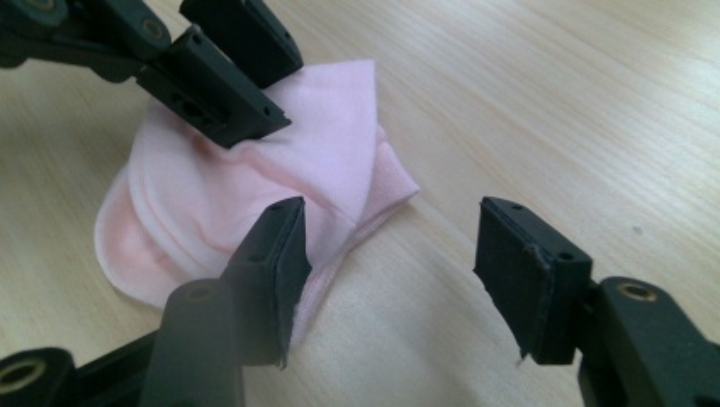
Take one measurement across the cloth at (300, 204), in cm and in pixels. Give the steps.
Real size ≈ 10.6 cm
Opposite edges: (96, 252), (411, 179)
Size in the image = √((411 - 96)² + (252 - 179)²) = 323 px
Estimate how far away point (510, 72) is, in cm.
17.6
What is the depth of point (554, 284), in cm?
6.7
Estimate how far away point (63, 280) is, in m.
0.116
